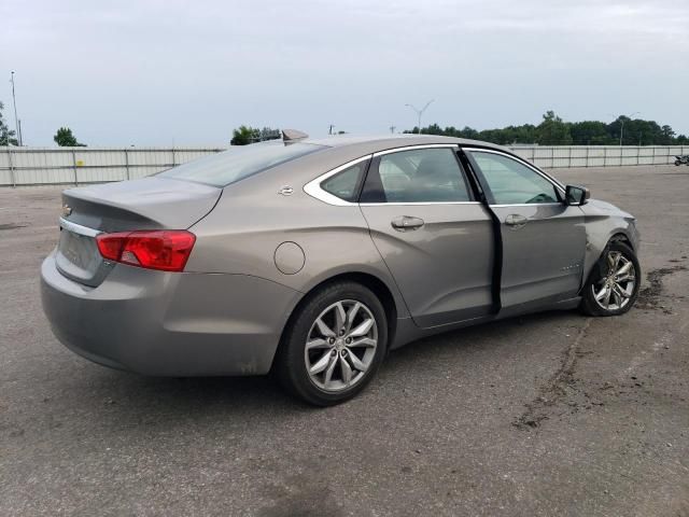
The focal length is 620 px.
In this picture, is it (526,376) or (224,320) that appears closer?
(224,320)

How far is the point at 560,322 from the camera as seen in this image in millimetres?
5121

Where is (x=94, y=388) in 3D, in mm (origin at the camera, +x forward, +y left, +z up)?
(3785, 1532, -794)

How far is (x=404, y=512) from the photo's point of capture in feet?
8.30

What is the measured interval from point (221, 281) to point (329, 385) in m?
0.91

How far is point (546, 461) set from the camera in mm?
2912

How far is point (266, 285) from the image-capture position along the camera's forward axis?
3115 millimetres

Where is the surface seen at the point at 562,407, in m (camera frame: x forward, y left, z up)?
(3.49, -1.23, -0.84)

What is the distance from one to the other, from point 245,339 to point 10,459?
4.06 feet

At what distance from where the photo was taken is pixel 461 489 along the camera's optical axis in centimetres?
268

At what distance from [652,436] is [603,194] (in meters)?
19.2

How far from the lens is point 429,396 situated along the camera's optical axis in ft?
12.0

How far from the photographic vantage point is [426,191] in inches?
156

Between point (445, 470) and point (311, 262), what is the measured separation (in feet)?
3.97

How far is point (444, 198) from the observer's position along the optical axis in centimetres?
401

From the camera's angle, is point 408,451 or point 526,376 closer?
point 408,451

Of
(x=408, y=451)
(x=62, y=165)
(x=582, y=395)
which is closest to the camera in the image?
(x=408, y=451)

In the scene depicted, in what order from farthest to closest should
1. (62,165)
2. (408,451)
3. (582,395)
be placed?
(62,165), (582,395), (408,451)

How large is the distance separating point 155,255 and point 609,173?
42.0 meters

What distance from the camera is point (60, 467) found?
9.37 ft

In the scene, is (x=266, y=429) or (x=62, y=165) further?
(x=62, y=165)

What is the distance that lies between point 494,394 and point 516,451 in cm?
69

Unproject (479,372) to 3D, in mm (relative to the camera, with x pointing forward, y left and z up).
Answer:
(4039, -883, -742)
